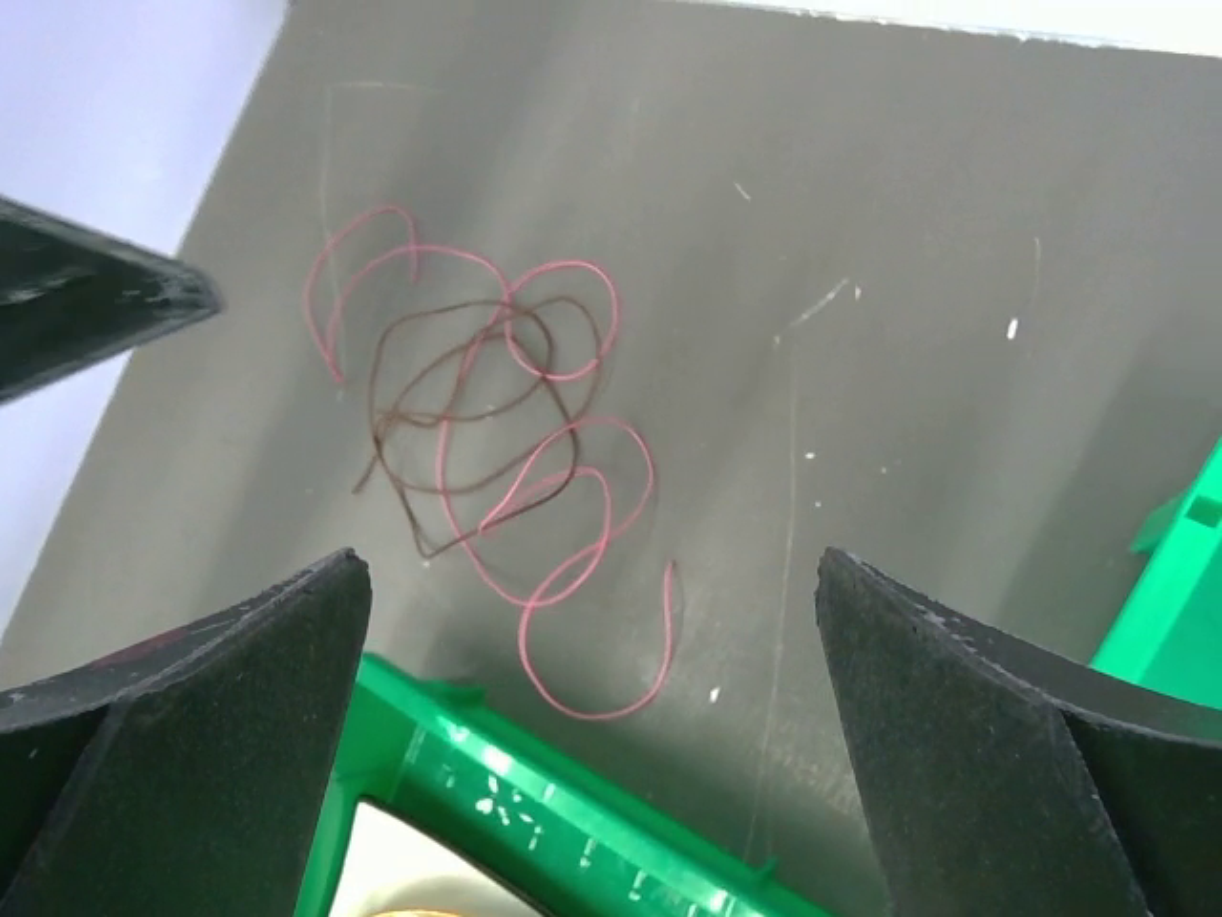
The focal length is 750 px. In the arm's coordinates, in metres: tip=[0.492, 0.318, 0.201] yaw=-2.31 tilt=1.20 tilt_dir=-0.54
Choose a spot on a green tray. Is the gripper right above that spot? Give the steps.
Green tray: pixel (426, 753)
Spot straight below the gripper: (795, 624)
Offset right in the picture ≈ -0.182 m
Offset up in the picture ≈ -0.056 m
Picture right, in the arm's axes = (cos(yaw), sin(yaw)) = (cos(-2.31), sin(-2.31)) = (-0.674, -0.739)
Picture up, in the arm's axes = (-sin(yaw), cos(yaw)) = (0.739, -0.674)
Move = offset right · picture right + offset up · picture up = -0.182 · (-0.674, -0.739) + (-0.056) · (0.739, -0.674) = (0.081, 0.172) m
Target = tip + move = (0.492, 0.318) + (0.081, 0.172) = (0.573, 0.490) m
Length of the move = √(0.081² + 0.172²) = 0.190 m
Lined up (within 0.02 m)? 0.190 ≥ 0.02, so no
